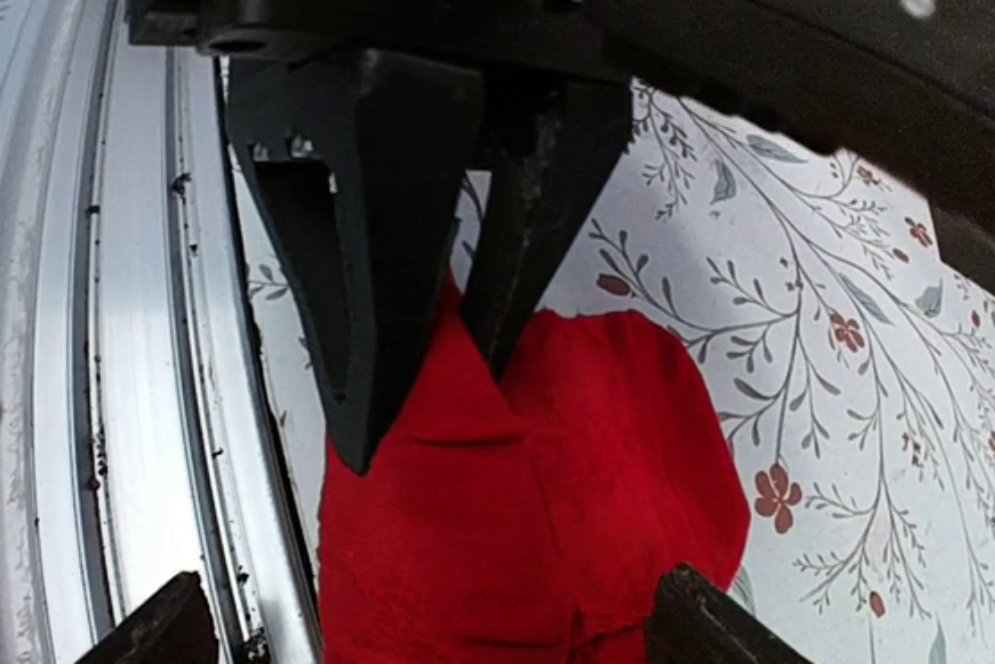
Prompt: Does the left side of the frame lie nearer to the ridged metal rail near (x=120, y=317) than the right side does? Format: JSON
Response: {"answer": "yes"}

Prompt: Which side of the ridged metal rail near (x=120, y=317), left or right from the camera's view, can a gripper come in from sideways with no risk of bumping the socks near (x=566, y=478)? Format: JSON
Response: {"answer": "left"}

